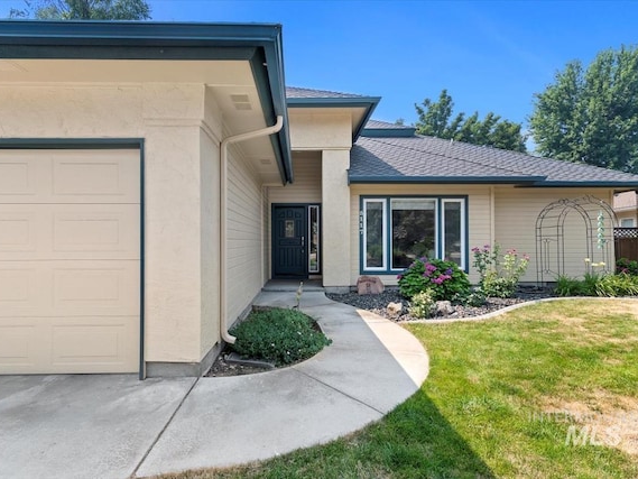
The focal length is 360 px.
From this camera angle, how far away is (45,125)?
10.9 feet

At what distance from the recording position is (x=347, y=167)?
9.11 metres

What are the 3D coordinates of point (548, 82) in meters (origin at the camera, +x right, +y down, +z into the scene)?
(18.92, -12.96, 30.22)

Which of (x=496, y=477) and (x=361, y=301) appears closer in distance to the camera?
(x=496, y=477)

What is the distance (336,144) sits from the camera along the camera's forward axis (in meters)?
9.14

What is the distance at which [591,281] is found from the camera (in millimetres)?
8403

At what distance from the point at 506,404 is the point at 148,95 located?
4.20 m

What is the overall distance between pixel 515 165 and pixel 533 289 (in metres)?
3.56

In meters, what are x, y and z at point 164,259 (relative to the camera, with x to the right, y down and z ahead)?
(-1.49, 0.19, 3.39)

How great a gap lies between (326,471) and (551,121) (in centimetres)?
3456

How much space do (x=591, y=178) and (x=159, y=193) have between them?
1064 centimetres

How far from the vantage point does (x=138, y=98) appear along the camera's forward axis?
3.36 meters

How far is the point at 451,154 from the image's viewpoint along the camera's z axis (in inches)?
435

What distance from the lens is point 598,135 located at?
2728cm

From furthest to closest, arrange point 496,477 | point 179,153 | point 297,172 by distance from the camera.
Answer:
1. point 297,172
2. point 179,153
3. point 496,477

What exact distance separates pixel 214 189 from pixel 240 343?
1.86 m

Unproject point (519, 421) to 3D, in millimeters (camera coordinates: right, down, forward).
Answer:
(1515, 1374, 2764)

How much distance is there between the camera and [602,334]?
202 inches

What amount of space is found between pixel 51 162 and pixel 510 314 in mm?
6923

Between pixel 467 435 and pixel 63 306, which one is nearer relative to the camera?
pixel 467 435

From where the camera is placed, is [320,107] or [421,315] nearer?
[421,315]

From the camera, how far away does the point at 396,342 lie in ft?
15.6

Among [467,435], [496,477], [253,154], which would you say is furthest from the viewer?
[253,154]
